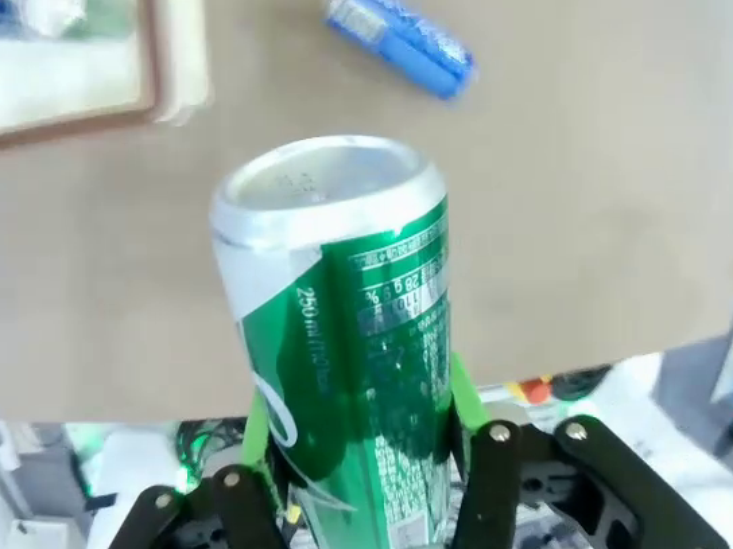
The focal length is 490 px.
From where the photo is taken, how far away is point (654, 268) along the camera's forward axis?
0.594 metres

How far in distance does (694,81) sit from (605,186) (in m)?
0.204

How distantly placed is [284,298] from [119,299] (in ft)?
1.432

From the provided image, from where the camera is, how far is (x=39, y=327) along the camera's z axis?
1.487ft

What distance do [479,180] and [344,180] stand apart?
0.418 metres

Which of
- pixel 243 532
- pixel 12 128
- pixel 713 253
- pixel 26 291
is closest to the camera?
pixel 243 532

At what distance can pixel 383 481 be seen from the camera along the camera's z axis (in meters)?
0.120

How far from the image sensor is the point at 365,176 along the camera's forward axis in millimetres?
98

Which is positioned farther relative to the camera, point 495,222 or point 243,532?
point 495,222

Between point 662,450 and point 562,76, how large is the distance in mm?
597

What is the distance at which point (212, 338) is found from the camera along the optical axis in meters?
0.502

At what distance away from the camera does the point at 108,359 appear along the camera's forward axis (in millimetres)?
486

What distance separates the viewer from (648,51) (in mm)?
466

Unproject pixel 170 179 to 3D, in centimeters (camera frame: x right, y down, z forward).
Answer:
(-18.4, -8.9, 42.7)

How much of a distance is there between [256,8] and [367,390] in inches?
15.28

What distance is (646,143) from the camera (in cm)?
51.4

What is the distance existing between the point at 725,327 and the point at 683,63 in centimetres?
47.8

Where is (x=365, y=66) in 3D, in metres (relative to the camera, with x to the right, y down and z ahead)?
(0.001, -0.191, 0.421)

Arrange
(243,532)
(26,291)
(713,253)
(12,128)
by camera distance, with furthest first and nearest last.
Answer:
(713,253), (26,291), (12,128), (243,532)

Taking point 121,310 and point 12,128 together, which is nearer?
point 12,128

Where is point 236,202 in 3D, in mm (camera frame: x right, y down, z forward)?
(-27, -15, 99)

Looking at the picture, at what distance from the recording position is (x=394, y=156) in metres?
0.105
